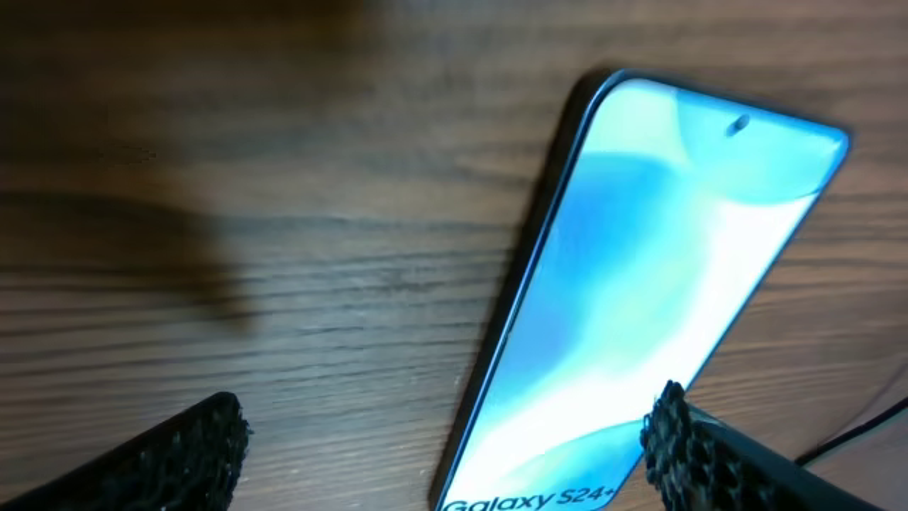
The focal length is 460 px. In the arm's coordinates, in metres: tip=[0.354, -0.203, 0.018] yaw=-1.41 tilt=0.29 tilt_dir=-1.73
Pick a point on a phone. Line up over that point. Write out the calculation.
Phone: at (688, 172)
Where the gripper would land: (420, 327)
Error right in the picture: about 0.061 m
Error up in the picture: about 0.042 m
Picture right, in the arm's axes = (cos(yaw), sin(yaw)) = (cos(-1.41), sin(-1.41)) = (0.160, -0.987)
Picture up, in the arm's axes = (-sin(yaw), cos(yaw)) = (0.987, 0.160)
Move = error right * picture right + error up * picture up = 0.061 * (0.160, -0.987) + 0.042 * (0.987, 0.160) = (0.051, -0.053) m
Goal = tip + move = (0.354, -0.203) + (0.051, -0.053) = (0.405, -0.256) m
Length of the move = sqrt(0.051^2 + (-0.053)^2) = 0.074 m
Lined up already (within 0.02 m)? 0.074 >= 0.02, so no
